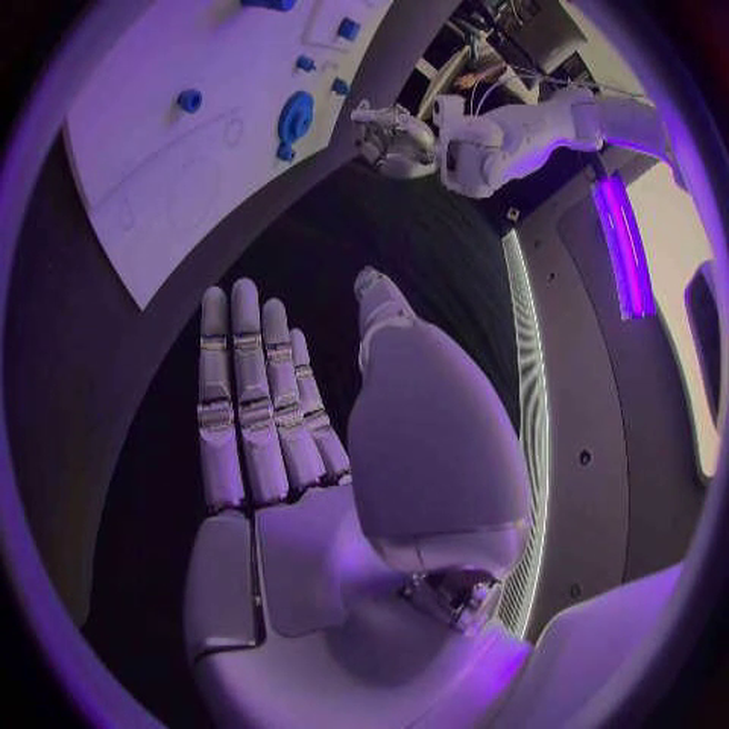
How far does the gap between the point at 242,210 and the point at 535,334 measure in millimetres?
2172

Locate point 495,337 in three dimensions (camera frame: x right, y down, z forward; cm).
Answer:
(105.8, -15.9, 137.7)

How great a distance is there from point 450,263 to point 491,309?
517mm

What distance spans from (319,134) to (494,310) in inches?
67.61

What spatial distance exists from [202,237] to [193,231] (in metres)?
0.032

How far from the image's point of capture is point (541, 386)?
1.247 meters

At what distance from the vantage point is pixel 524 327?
1.581 m

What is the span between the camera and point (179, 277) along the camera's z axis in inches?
7.19

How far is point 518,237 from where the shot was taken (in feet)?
7.301

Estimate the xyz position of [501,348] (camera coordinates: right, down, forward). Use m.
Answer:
(1.127, -0.095, 1.388)

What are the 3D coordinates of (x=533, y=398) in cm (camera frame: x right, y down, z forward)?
(136.8, 22.0, 125.2)

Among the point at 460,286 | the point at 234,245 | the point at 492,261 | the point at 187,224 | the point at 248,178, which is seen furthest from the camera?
the point at 492,261

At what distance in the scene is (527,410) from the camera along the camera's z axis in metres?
1.248

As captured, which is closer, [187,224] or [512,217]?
[187,224]

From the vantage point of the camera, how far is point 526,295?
68.01 inches

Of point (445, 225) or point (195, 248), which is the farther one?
point (445, 225)

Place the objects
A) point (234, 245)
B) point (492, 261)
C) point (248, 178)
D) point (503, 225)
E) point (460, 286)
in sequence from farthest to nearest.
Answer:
point (503, 225) → point (492, 261) → point (460, 286) → point (234, 245) → point (248, 178)

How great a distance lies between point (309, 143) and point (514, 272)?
2697mm

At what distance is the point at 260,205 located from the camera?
0.274 metres

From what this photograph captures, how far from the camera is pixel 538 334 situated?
145.1 cm

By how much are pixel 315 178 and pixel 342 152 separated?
0.117m

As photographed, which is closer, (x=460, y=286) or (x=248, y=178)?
(x=248, y=178)

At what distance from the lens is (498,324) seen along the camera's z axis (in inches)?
57.93
